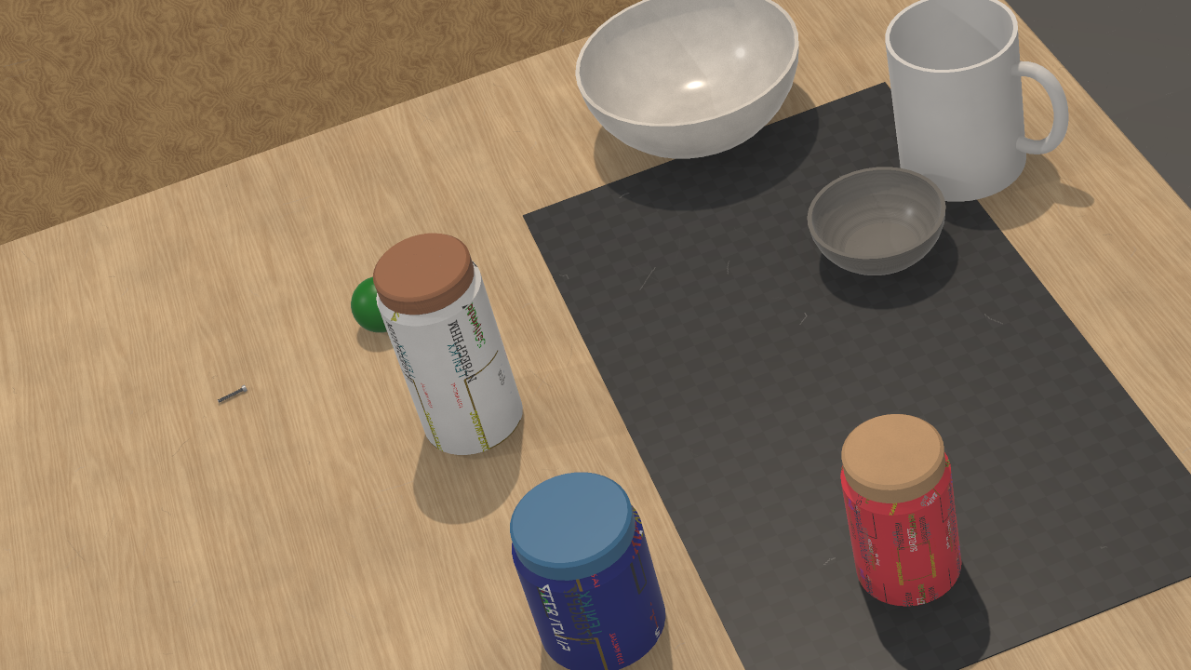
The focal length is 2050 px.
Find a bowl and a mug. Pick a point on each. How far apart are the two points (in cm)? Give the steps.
Bowl: pixel (876, 220), depth ≈ 141.6 cm
Mug: pixel (968, 104), depth ≈ 136.1 cm
Difference in the image plane ≈ 9.1 cm
Depth difference = 141.6 - 136.1 = 5.5 cm
Total distance = sqrt(difference in the image plane^2 + depth difference^2) = sqrt(9.1^2 + 5.5^2) = 10.6 cm
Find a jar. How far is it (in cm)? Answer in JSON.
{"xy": [901, 510], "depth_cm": 112.0}
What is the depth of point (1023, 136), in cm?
142.0
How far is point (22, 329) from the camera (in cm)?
152.4
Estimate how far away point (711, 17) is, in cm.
156.0
